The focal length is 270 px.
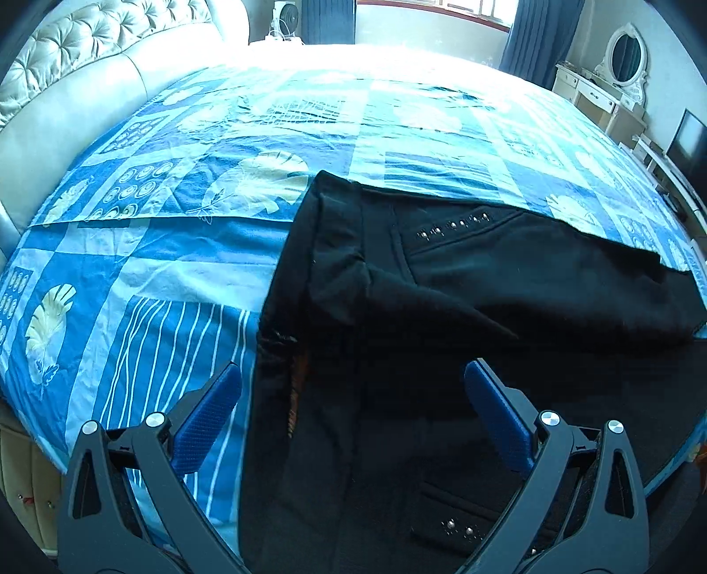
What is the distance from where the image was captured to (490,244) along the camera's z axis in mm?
226

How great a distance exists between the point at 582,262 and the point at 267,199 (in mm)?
355

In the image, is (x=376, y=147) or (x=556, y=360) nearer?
(x=556, y=360)

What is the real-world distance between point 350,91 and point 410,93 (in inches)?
5.44

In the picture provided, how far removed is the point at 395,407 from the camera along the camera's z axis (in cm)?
15.4

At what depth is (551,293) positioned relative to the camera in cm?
17.8

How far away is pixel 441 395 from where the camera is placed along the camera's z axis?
0.516 ft

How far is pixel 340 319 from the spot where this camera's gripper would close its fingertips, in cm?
3.7

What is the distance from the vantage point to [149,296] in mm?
201

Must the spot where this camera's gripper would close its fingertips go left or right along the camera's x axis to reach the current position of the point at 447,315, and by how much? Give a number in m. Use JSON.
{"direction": "right", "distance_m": 0.058}

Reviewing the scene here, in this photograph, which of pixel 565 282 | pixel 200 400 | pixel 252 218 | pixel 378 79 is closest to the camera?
pixel 200 400

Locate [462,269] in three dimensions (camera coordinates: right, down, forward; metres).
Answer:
(0.086, -0.013, 0.201)

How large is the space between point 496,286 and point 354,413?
0.133m

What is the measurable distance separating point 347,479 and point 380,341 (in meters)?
0.088

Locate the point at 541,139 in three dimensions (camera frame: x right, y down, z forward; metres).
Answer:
(0.426, -0.329, 0.436)

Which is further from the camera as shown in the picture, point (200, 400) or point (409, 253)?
point (409, 253)

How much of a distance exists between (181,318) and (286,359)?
0.106m

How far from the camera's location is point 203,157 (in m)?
0.329

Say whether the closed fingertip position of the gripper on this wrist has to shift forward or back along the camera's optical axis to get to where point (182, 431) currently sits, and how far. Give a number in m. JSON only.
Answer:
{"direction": "back", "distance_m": 0.068}

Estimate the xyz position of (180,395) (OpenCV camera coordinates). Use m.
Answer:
(-0.127, 0.081, 0.158)

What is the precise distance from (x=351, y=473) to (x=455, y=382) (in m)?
0.088

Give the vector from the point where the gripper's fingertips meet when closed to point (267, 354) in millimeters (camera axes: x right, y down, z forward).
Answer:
(-50, 6, 20)

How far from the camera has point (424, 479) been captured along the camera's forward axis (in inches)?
4.96

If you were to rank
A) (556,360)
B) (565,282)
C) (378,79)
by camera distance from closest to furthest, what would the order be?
1. (556,360)
2. (565,282)
3. (378,79)

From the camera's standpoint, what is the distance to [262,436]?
12.4 centimetres

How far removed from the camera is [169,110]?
0.487 meters

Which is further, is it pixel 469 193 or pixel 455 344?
pixel 469 193
